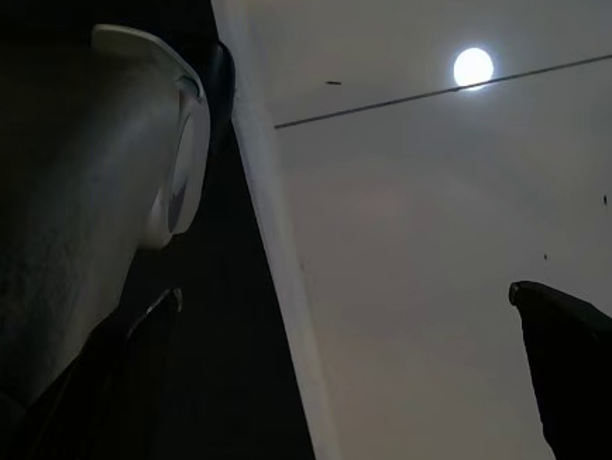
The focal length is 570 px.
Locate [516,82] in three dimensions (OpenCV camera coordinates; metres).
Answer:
(0.230, -0.161, 0.621)

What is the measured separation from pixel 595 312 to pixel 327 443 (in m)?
0.708

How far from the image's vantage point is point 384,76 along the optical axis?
0.601 m

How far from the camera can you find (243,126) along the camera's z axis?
0.595 metres

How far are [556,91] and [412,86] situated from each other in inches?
6.46

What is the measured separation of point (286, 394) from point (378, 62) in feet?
1.470

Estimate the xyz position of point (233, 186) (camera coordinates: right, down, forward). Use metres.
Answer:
(-0.087, -0.052, 0.680)

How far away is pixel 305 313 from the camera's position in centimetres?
69.0

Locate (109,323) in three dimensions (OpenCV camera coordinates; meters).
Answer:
(-0.030, 0.014, 0.086)

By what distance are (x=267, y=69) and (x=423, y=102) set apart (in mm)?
174

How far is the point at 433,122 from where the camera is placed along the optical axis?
62.7 centimetres

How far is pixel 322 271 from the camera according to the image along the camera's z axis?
26.50 inches

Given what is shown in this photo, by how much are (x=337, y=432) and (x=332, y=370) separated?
0.301 feet

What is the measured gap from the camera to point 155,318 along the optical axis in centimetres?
9.2

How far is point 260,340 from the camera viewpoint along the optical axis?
0.740 meters

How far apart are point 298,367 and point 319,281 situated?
0.116m

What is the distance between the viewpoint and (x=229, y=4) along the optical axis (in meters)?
0.543

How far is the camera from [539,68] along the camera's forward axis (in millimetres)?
619
